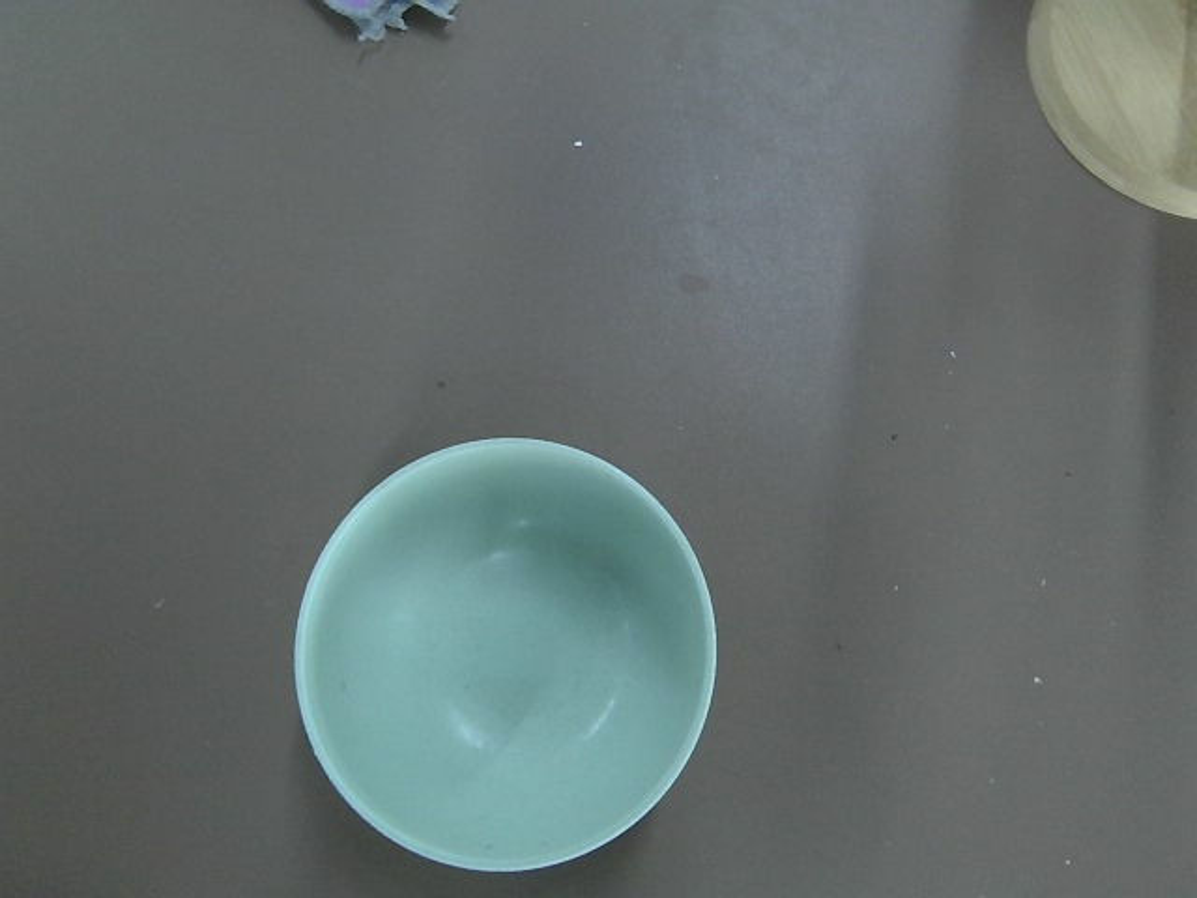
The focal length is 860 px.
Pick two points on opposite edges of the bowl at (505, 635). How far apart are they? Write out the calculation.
True size ≈ 13.5 cm
Opposite edges: (296, 653), (715, 653)
Apparent size = 715 − 296 = 419 px
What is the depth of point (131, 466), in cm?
34.6
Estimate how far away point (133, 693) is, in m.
0.327
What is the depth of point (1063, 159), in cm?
37.3
